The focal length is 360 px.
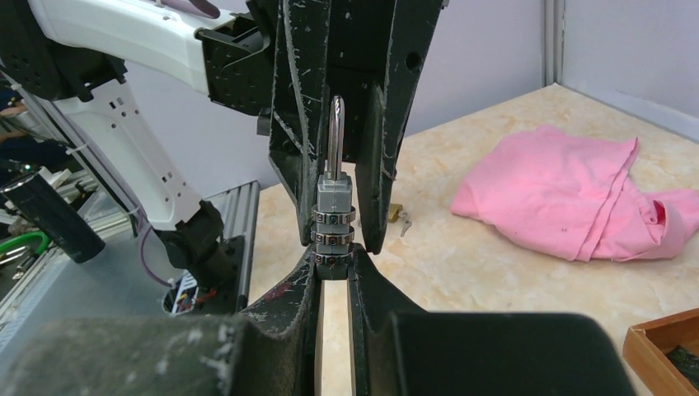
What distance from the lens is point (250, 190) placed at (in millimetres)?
834

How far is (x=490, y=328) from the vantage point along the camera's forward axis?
0.034m

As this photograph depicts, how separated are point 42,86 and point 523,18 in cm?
83.2

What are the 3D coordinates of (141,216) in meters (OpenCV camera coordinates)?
(-0.500, 0.038, 0.849)

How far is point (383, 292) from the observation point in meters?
0.091

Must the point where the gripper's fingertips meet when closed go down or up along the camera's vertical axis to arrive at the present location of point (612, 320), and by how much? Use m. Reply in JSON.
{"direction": "down", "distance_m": 0.102}

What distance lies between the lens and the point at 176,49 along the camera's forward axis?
288 mm

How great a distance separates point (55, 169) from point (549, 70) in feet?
5.243

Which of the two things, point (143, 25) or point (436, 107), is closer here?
point (143, 25)

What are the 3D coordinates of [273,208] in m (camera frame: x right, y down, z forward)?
(-0.159, 0.016, 0.741)

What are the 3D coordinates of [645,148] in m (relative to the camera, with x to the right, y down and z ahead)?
(0.452, -0.080, 0.539)

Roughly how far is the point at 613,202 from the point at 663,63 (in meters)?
0.299

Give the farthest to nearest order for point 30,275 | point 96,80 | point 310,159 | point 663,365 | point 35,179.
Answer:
1. point 30,275
2. point 35,179
3. point 96,80
4. point 663,365
5. point 310,159

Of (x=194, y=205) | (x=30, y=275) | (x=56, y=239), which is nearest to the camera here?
(x=194, y=205)

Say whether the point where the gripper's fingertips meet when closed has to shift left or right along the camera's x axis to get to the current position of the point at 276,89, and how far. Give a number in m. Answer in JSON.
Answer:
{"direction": "left", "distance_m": 0.032}

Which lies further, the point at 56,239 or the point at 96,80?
the point at 56,239

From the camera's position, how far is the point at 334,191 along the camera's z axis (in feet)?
0.371

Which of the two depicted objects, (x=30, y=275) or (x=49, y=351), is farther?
(x=30, y=275)

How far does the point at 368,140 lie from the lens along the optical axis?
0.153m

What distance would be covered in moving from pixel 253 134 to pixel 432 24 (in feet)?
2.311

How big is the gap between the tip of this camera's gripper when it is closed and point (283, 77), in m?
0.087

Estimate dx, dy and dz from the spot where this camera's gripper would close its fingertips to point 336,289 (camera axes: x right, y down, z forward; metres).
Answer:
(-0.015, 0.107, 0.359)

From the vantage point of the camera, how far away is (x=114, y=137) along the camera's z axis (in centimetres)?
41.6

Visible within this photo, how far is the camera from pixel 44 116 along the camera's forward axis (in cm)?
68.8

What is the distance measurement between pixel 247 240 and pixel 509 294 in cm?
45.8

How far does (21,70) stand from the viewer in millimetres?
359

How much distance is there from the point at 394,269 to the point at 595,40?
0.603 meters
